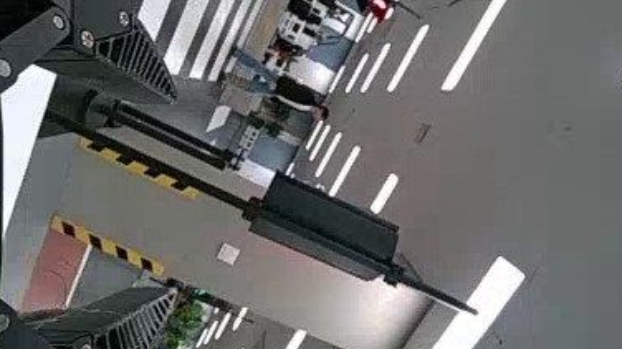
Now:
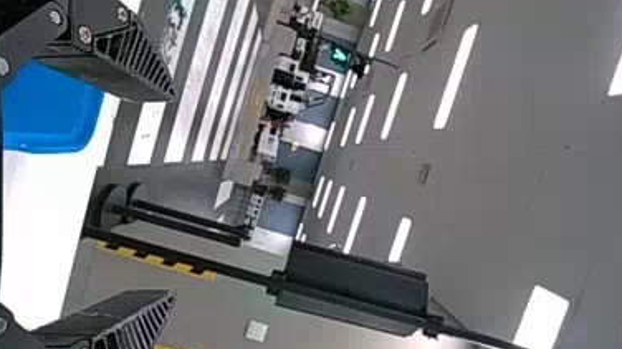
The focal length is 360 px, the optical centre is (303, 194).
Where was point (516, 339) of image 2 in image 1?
[470, 300]
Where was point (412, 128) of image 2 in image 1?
[421, 86]
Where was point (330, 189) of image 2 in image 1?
[326, 133]
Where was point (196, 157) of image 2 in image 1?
[194, 74]
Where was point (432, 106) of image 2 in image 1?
[445, 67]
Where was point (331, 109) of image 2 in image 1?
[344, 52]
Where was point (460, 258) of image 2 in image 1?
[436, 221]
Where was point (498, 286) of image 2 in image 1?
[465, 252]
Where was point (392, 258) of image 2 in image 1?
[373, 209]
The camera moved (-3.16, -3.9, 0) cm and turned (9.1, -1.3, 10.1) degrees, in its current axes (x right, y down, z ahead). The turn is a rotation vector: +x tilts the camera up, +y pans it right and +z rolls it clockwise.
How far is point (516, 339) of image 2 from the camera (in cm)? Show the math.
In image 1: (470, 300)
Lens distortion: small
Without the rotation = (470, 300) rotated by (-9.1, 1.3, -10.1) degrees = (512, 332)
Parallax in y = 332 - 339 = -7 px, too small to triangulate
Depth ≈ 204.7 cm
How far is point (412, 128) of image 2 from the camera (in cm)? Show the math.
In image 1: (421, 86)
Lens distortion: small
Without the rotation = (421, 86) rotated by (-9.1, 1.3, -10.1) degrees = (410, 126)
Parallax in x = 410 - 412 = -2 px, too small to triangulate
Depth ≈ 474.4 cm
